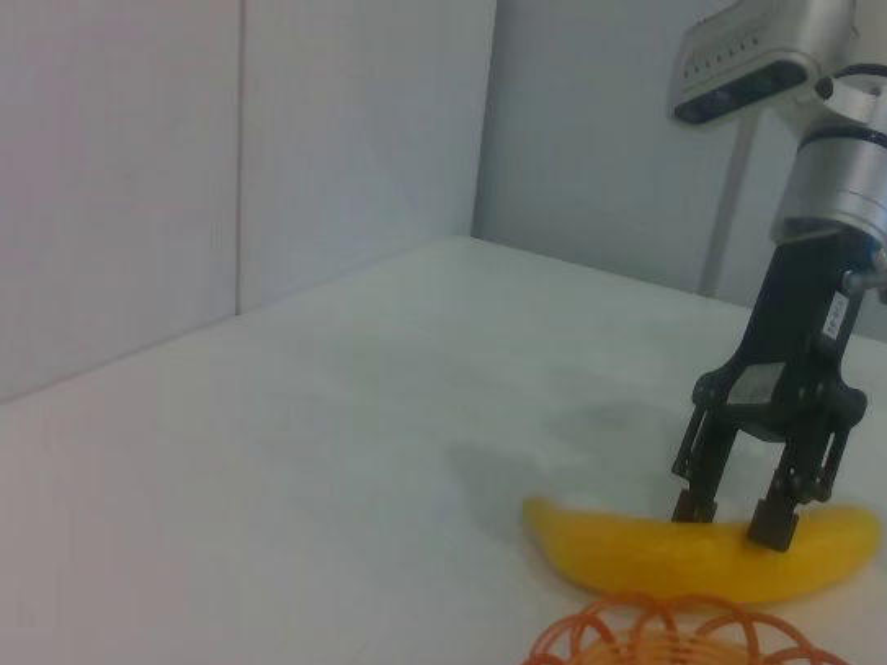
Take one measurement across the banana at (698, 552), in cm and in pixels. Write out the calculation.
Physical span ≈ 16.3 cm
Edges: (541, 548), (871, 557)
Span in pixels = √((871 - 541)² + (557 - 548)²) = 330 px
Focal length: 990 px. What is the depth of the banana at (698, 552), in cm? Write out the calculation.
Distance = focal length · physical span / span in pixels = 990 · 16.3 / 330 = 48.9 cm
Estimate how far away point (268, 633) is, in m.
0.397
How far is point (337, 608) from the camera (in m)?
0.416
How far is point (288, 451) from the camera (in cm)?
53.3
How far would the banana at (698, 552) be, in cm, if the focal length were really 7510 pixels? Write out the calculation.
Distance = focal length · physical span / span in pixels = 7510 · 16.3 / 330 = 370.9 cm
